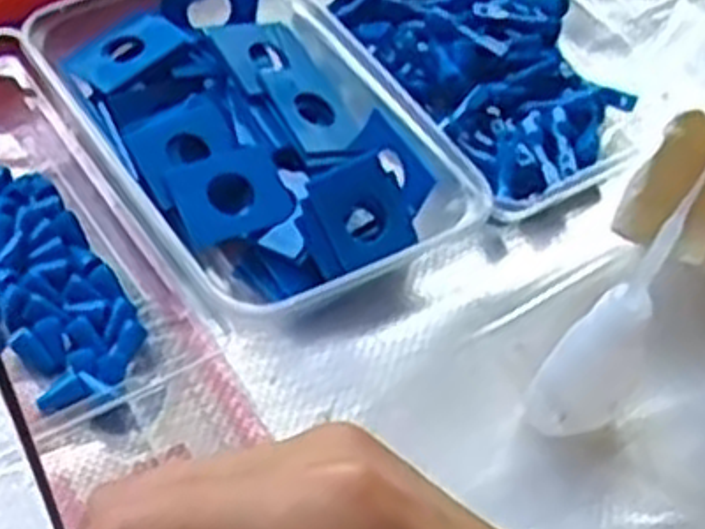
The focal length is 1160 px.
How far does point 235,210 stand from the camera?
0.432m

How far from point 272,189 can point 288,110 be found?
3.4 centimetres

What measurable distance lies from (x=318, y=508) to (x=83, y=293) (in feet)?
0.699

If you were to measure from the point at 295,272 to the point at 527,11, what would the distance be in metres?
0.179

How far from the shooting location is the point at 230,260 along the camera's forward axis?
42.6 centimetres

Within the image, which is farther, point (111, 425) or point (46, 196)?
point (46, 196)

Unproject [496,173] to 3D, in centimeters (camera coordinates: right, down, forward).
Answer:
(5.4, -3.4, 46.1)

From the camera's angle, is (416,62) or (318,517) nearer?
(318,517)

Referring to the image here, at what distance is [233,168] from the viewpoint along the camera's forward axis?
42.9 centimetres

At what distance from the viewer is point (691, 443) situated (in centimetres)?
40.7

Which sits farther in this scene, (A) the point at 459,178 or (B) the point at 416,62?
(B) the point at 416,62

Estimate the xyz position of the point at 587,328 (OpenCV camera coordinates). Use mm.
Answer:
(71, 20, 367)

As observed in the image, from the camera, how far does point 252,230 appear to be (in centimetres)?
42.3

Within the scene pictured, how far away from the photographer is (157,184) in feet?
1.370

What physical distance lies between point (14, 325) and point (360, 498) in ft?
0.695

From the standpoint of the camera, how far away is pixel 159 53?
1.482 feet

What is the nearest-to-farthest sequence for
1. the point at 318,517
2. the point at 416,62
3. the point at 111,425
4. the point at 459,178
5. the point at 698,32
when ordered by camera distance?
the point at 318,517, the point at 111,425, the point at 459,178, the point at 416,62, the point at 698,32

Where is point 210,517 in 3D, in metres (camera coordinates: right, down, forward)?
(-0.027, 0.048, 0.217)

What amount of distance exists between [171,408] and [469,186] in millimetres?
133

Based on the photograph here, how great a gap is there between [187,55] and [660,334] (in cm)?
20.3

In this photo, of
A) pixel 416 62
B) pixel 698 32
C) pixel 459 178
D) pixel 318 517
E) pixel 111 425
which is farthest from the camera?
pixel 698 32

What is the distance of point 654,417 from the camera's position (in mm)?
408

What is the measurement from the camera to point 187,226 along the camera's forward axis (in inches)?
16.31
